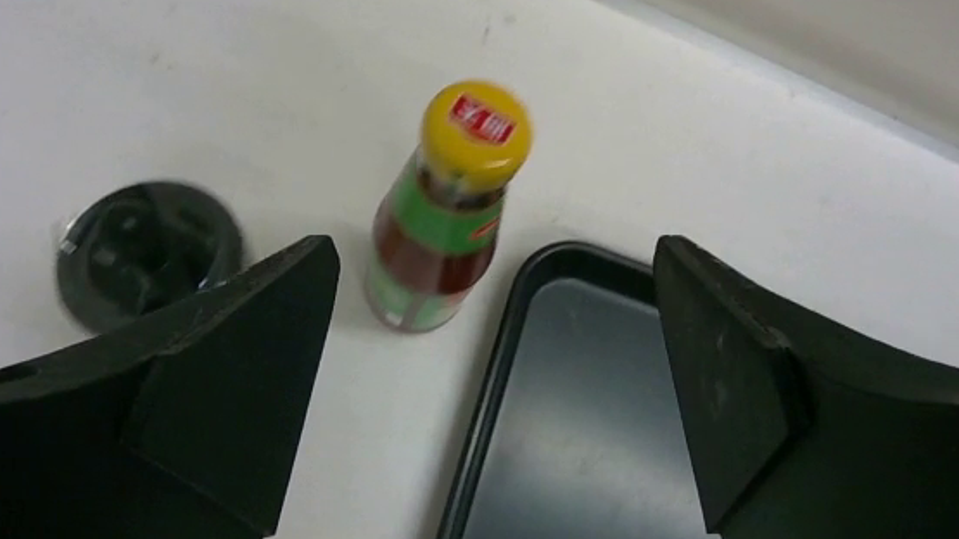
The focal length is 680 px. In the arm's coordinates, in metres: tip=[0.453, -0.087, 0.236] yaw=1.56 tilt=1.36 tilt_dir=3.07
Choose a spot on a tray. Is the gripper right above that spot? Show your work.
Tray: at (574, 488)
Going straight down, the gripper lands at: (387, 399)
Error right in the image: about 0.098 m
Error up in the image: about -0.040 m
Image right, in the arm's axes = (cos(yaw), sin(yaw)) = (cos(1.56), sin(1.56)) = (0.011, 1.000)
Image up, in the arm's axes = (-sin(yaw), cos(yaw)) = (-1.000, 0.011)
Move = error right * image right + error up * image up = 0.098 * (0.011, 1.000) + (-0.040) * (-1.000, 0.011) = (0.041, 0.098) m
New position = tip + move = (0.453, -0.087) + (0.041, 0.098) = (0.494, 0.011) m
Length of the move = sqrt(0.041^2 + 0.098^2) = 0.106 m
Lined up (within 0.02 m)? 0.106 >= 0.02, so no
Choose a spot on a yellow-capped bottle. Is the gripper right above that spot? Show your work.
Yellow-capped bottle: at (436, 223)
Going straight down, the gripper lands at: (387, 399)
Error right in the image: about -0.001 m
Error up in the image: about 0.037 m
Image right, in the arm's axes = (cos(yaw), sin(yaw)) = (cos(1.56), sin(1.56)) = (0.011, 1.000)
Image up, in the arm's axes = (-sin(yaw), cos(yaw)) = (-1.000, 0.011)
Move = error right * image right + error up * image up = -0.001 * (0.011, 1.000) + 0.037 * (-1.000, 0.011) = (-0.037, -0.001) m
New position = tip + move = (0.453, -0.087) + (-0.037, -0.001) = (0.416, -0.088) m
Length of the move = sqrt((-0.037)^2 + (-0.001)^2) = 0.037 m
Lined up (within 0.02 m)? 0.037 >= 0.02, so no
